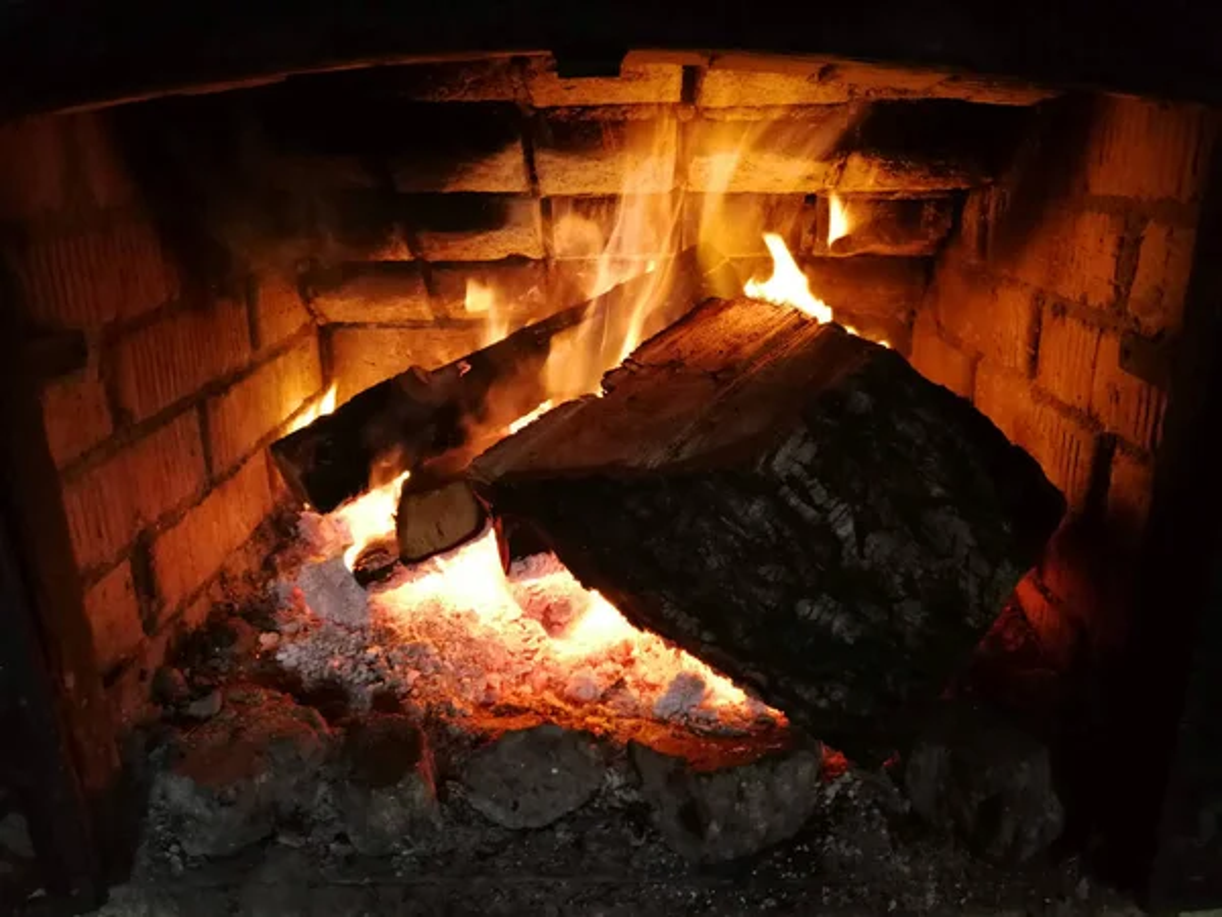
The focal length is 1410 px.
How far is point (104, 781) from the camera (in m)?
0.99
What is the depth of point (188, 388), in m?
1.19
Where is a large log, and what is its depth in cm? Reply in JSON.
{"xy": [785, 512], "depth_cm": 106.3}
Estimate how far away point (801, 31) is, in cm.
85.4
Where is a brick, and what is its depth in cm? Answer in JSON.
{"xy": [133, 490], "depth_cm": 110.3}
